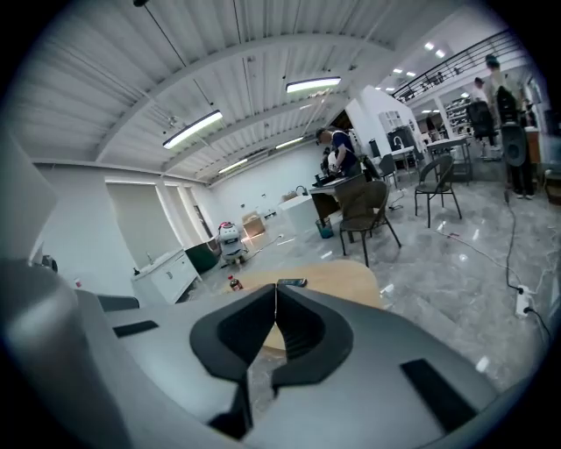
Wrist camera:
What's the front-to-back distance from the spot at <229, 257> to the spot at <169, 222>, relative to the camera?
My estimate is 2.0 ft.

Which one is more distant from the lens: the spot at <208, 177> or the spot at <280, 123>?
That's the spot at <208, 177>.

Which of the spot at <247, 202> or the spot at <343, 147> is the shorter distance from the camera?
I'd say the spot at <343, 147>.

